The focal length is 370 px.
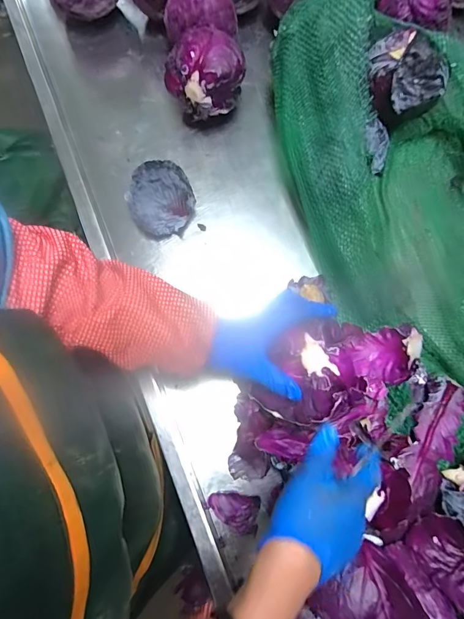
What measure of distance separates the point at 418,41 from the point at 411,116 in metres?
0.103

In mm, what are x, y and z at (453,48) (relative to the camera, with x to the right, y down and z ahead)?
(307, -363, 520)

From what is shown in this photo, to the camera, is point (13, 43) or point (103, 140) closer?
point (103, 140)

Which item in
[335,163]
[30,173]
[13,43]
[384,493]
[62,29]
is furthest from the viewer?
[13,43]

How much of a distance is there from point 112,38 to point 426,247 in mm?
642

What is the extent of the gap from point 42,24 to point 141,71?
0.651 feet

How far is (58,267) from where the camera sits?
0.331 m

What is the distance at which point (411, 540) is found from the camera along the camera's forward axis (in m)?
0.444

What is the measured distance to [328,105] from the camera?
489 mm

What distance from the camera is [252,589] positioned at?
29.6 cm

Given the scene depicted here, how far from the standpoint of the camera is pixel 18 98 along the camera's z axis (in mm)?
1560

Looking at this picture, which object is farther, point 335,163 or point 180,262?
point 180,262

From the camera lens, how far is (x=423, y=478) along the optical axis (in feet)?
1.510

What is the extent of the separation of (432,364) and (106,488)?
47.3 centimetres

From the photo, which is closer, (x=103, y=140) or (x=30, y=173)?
(x=103, y=140)

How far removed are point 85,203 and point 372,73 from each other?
449 mm

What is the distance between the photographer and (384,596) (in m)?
0.437

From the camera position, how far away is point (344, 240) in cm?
50.4

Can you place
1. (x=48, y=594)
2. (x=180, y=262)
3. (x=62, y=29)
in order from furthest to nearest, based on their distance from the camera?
(x=62, y=29) > (x=180, y=262) > (x=48, y=594)

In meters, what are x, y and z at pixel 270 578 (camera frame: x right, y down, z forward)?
(0.031, 0.216, 0.302)

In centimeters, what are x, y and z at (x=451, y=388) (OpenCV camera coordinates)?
(28.5, 10.2, 48.6)

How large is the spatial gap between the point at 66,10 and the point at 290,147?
458mm

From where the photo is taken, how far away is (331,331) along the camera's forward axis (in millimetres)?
417
